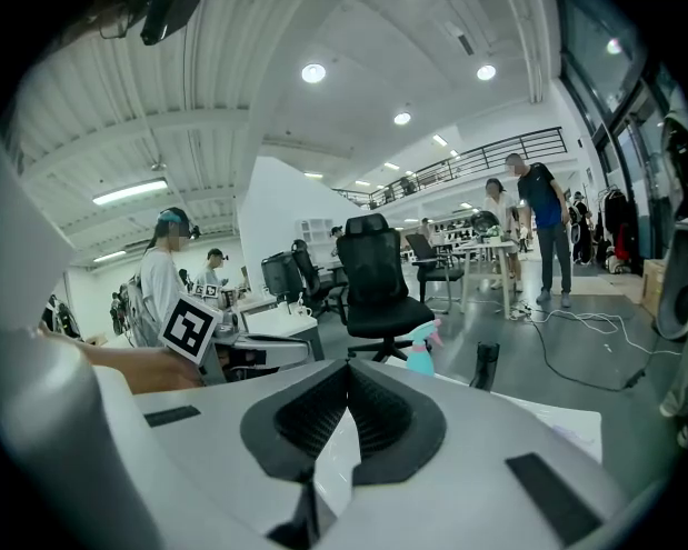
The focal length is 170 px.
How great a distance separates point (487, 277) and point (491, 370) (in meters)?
1.668

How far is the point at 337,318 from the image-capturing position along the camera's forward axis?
7.499 ft

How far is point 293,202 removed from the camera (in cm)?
355.9

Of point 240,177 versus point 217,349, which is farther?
point 240,177

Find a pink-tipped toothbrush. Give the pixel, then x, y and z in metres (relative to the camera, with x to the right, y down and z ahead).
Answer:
(436, 335), at (0.215, 0.140, 0.351)

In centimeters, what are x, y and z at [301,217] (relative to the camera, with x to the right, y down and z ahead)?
(-96.1, -131.4, 367.9)

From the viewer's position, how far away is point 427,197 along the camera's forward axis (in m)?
5.121

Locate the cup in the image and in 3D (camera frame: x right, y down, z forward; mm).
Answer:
(307, 309), at (-238, 223, 1066)

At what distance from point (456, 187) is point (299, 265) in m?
5.351

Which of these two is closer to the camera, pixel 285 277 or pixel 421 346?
pixel 421 346

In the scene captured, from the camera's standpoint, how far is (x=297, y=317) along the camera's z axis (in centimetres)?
106.5

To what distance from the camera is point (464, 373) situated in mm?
855

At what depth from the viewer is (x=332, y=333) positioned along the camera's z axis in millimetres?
1834

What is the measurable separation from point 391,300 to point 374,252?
391mm

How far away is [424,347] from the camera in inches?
13.88

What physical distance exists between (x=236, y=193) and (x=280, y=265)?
61.58 inches

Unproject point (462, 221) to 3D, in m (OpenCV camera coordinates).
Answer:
(4.012, -1.833, 4.859)

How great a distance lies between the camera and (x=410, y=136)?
4.846 meters

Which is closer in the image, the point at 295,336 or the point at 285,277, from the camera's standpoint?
the point at 295,336
